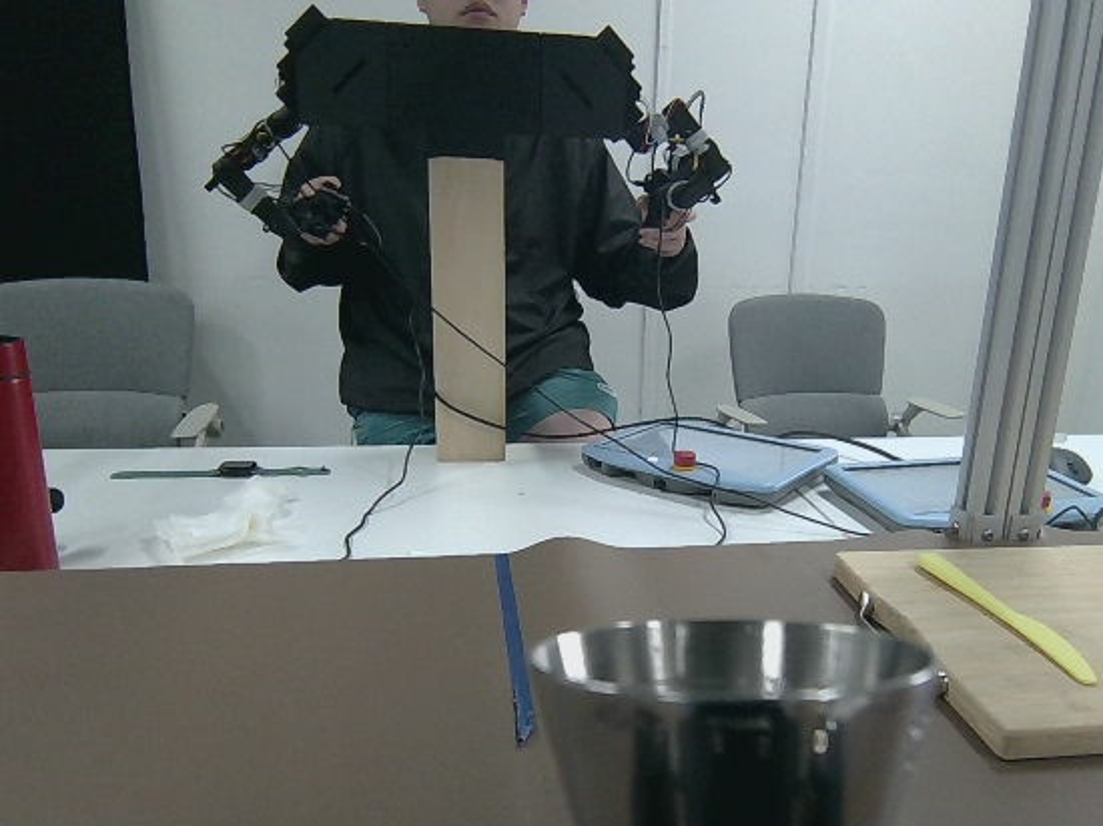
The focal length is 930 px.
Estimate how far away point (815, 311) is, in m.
2.339
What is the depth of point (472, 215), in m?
1.202
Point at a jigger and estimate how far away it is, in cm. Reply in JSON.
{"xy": [732, 752], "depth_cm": 18.2}
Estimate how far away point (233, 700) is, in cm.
49.3
